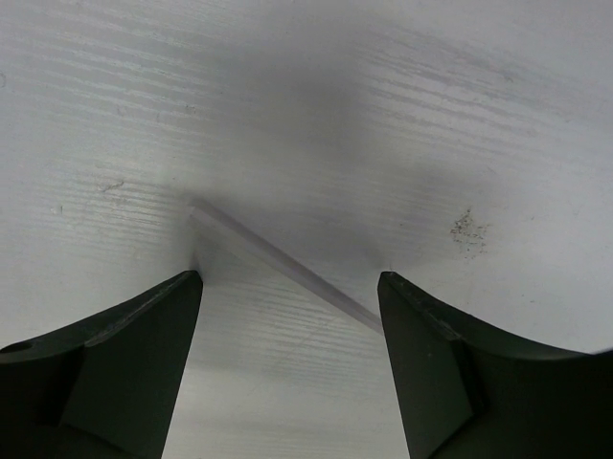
Which way, and how far, should the hand shift sideways to be centered on the stick at (282,264)? Reply in plain English. The lateral shift required before the jaws line up with the stick at (282,264) is 0.3 centimeters to the left.
Depth reading at the stick at (282,264)? Reply in plain English. The distance from the camera to the stick at (282,264) is 14.9 centimeters.
